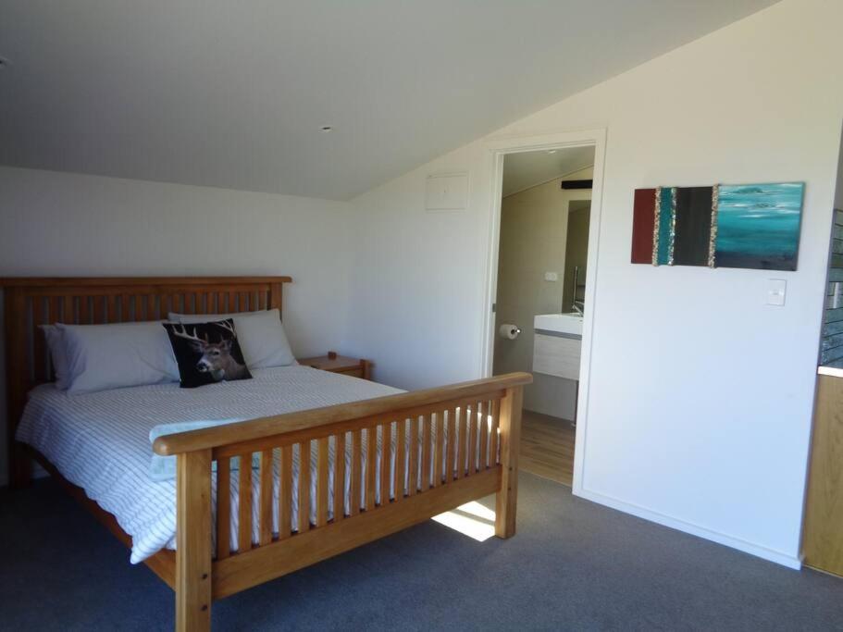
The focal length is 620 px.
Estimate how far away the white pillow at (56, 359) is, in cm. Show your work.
Edges: (51, 324), (61, 389)
True size ~ 32.7 cm
Size in pixels = sqrt((61 - 51)**2 + (389 - 324)**2) = 66 px
Distance from the camera = focal length * true size / size in pixels = 620 * 32.7 / 66 = 307.2 cm
